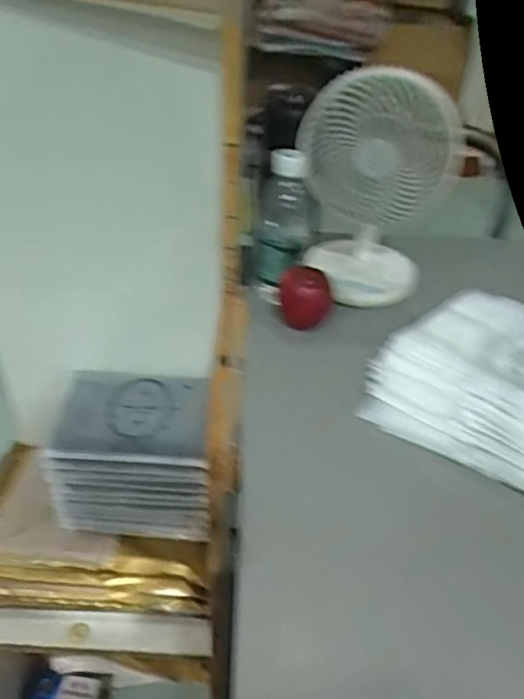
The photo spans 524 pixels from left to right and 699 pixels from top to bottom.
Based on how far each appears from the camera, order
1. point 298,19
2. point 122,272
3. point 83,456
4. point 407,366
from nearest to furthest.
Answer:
point 407,366, point 83,456, point 122,272, point 298,19

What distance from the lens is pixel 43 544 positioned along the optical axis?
0.76 m

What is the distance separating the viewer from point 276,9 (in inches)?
85.78

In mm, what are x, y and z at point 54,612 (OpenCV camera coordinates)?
(-275, 347, 730)

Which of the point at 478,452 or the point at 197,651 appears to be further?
the point at 197,651

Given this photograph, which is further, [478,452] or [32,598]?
[32,598]

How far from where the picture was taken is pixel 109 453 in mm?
717

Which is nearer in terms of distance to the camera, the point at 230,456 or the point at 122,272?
the point at 230,456

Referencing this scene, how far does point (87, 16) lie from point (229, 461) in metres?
0.44

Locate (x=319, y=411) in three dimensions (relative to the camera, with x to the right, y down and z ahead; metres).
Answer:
(0.067, 0.072, 0.639)

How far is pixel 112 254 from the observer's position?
1041mm

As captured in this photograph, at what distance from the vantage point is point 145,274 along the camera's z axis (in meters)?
1.07

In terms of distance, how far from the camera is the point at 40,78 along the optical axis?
580mm

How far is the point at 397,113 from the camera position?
55.8 cm

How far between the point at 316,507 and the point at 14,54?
566 millimetres

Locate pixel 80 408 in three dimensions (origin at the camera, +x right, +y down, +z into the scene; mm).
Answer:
(-251, 82, 765)

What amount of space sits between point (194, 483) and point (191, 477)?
0.036 feet

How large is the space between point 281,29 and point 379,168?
2.03m

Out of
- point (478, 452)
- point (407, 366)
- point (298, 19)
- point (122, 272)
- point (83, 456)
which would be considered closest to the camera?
point (478, 452)

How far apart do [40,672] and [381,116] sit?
1.01 m

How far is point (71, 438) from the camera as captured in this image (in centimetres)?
73.7

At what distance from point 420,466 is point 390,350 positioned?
0.14 meters

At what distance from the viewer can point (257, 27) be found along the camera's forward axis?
2246mm
